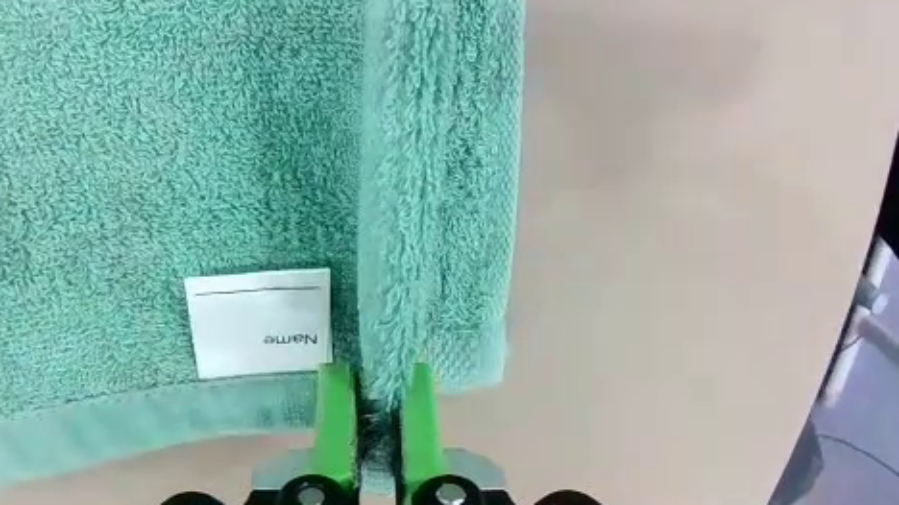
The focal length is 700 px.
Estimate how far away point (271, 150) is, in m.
0.139
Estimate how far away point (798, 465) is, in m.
0.993
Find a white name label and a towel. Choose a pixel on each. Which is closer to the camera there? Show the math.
White name label: at (258, 321), depth ≈ 15.0 cm
Towel: at (62, 48), depth ≈ 12.4 cm
Compare the depths: 12.4 < 15.0
Closer to the camera: towel
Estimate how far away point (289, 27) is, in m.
0.130
